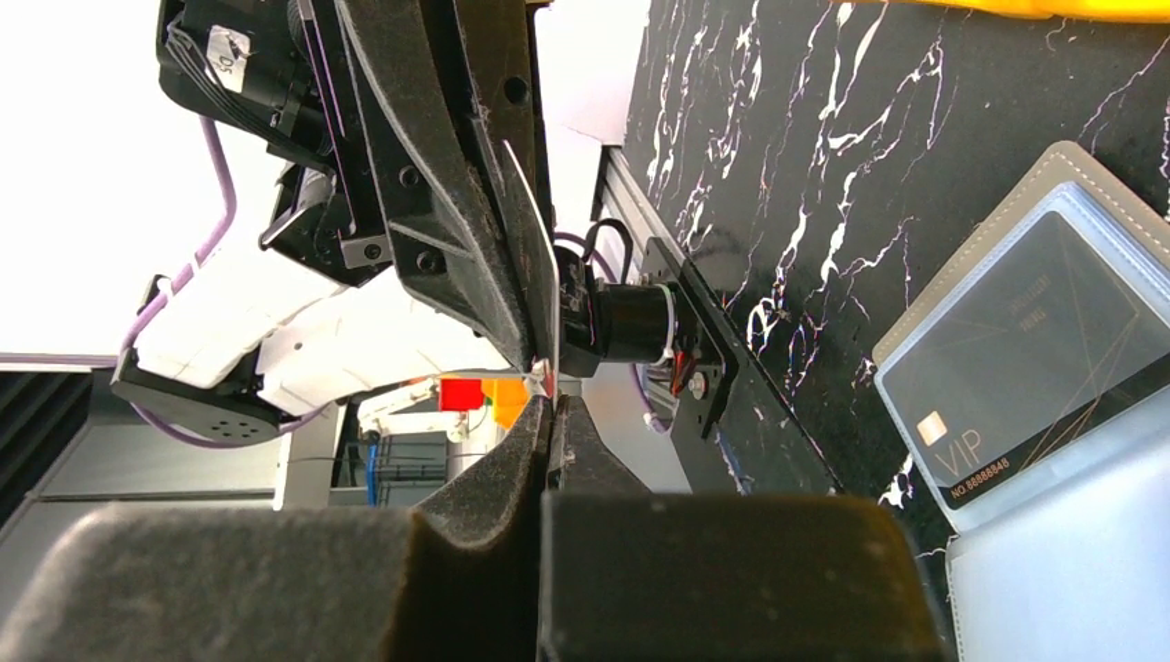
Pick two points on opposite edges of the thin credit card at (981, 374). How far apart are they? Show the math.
True span ≈ 8.3 cm
Opposite edges: (902, 423), (1128, 286)
Span in pixels = √((1128 - 902)² + (423 - 286)²) = 264 px
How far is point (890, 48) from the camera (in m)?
0.25
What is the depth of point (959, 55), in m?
0.22
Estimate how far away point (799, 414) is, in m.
0.31
